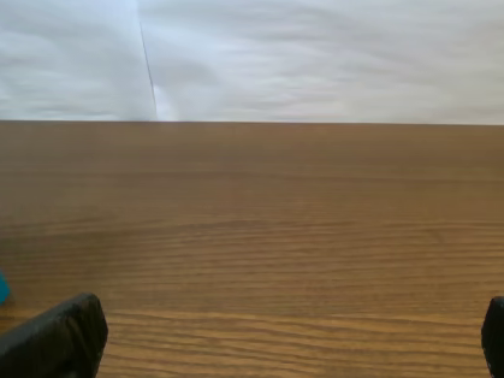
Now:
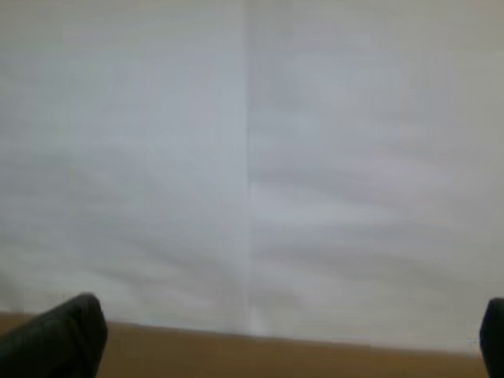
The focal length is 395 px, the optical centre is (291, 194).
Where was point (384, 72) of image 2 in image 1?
out of view
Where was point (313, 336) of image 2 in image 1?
[229, 116]
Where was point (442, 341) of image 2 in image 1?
[368, 111]
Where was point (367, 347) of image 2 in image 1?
[289, 122]
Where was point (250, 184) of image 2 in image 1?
out of view
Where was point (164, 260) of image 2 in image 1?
[28, 32]
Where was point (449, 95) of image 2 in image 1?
out of view
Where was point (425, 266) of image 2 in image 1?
[354, 22]
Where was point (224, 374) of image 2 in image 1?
[126, 156]
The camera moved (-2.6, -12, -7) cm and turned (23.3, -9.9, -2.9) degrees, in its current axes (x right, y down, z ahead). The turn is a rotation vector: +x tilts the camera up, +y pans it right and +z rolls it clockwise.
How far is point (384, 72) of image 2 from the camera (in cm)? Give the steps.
Same point in image 1: out of view, so can't triangulate
Depth by eye ≈ 59.5 cm
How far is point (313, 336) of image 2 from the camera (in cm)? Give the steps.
Same point in image 1: (229, 116)
Lens distortion: small
Without the rotation = (229, 116) rotated by (-23.3, 9.9, 2.9) degrees = (298, 278)
Shift in y = 278 − 336 = -58 px
Pixels from centre = 278 − 194 = 84 px
Depth = (focal length × move down − pixels from centre × move ahead) / shift = (395 × (-12) − 84 × (-7)) / (-58) = (-4740 − (-588)) / (-58) = -4152 / (-58) = 71.6 cm
